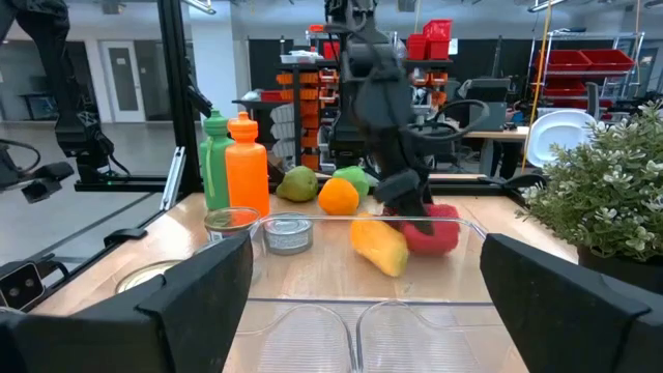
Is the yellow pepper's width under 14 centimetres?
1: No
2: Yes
2
